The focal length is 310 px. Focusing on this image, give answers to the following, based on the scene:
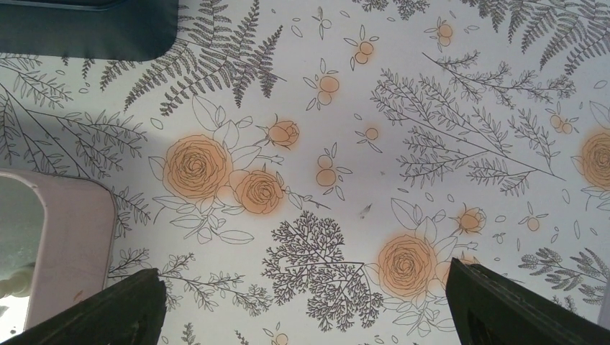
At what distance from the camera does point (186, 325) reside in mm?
179

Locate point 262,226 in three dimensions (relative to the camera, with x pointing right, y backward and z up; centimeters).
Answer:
(-2.7, -19.0, -3.2)

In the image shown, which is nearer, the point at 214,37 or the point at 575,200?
the point at 214,37

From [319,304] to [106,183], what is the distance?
14.7 centimetres

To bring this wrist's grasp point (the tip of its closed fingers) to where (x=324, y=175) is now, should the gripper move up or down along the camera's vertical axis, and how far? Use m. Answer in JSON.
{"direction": "up", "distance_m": 0.034}

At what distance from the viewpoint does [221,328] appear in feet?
0.597

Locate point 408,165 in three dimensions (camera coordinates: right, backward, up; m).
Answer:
(0.068, -0.206, 0.006)

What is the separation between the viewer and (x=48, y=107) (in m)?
0.179

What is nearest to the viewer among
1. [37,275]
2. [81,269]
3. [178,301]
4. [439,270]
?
[37,275]

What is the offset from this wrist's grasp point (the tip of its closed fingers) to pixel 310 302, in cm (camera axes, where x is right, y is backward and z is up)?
(0.1, -9.5, -4.5)

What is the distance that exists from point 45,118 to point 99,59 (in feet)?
0.152

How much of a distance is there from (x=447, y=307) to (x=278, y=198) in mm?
132

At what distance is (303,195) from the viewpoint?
195 millimetres

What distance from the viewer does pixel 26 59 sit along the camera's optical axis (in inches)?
7.07

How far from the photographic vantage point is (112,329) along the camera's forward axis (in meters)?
0.073

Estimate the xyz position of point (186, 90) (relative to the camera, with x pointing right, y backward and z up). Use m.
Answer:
(-0.074, -0.190, 0.052)

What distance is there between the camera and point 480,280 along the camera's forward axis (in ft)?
0.263

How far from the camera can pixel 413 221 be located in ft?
0.668

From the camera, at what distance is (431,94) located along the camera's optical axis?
213 mm

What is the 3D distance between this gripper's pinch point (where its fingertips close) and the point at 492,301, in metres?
0.048

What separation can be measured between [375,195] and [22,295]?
0.670 feet

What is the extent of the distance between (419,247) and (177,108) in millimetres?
178

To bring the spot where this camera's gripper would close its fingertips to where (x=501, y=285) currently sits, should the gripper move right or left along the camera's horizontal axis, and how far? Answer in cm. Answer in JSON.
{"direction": "right", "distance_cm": 4.6}

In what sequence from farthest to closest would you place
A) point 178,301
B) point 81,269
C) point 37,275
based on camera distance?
point 178,301 → point 81,269 → point 37,275

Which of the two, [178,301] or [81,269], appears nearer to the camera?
[81,269]

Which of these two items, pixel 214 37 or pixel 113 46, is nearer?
pixel 113 46
